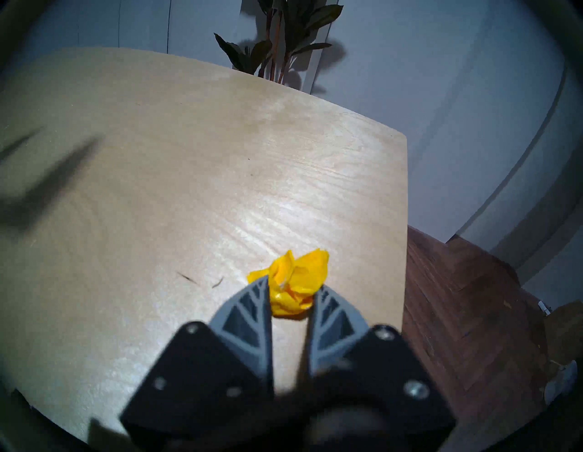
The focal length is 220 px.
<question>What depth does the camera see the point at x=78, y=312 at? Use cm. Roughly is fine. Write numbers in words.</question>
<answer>Eight centimetres</answer>
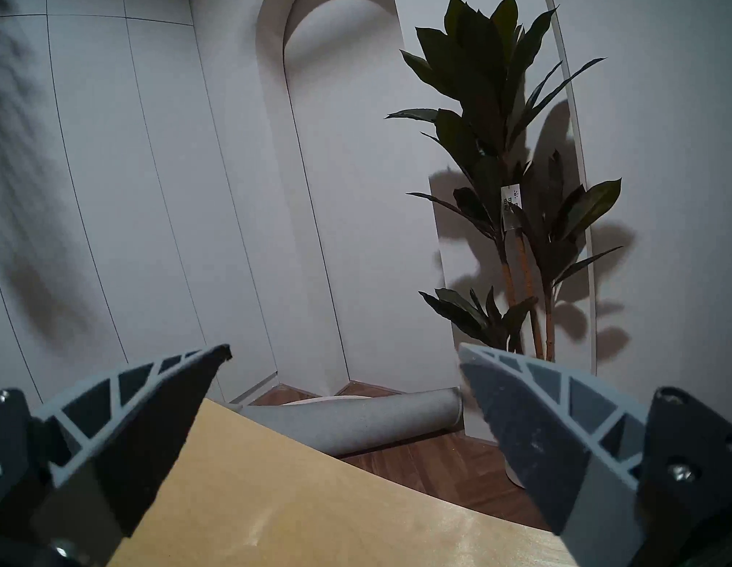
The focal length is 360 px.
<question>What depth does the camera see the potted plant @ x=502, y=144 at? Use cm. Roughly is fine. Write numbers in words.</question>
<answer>Ninety-four centimetres</answer>
